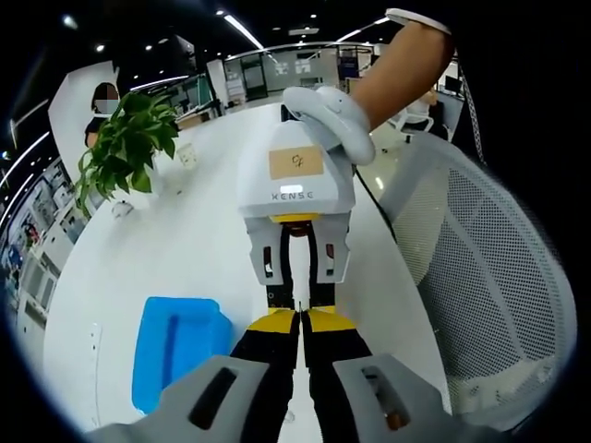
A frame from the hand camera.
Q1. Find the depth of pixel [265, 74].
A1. Around 433.8 cm

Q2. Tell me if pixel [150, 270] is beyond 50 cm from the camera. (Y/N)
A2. N

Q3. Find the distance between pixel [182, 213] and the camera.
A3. Around 41.1 cm

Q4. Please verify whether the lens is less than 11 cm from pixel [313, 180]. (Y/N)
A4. Y

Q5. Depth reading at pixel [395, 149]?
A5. Around 209.0 cm

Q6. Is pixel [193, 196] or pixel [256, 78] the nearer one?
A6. Pixel [193, 196]

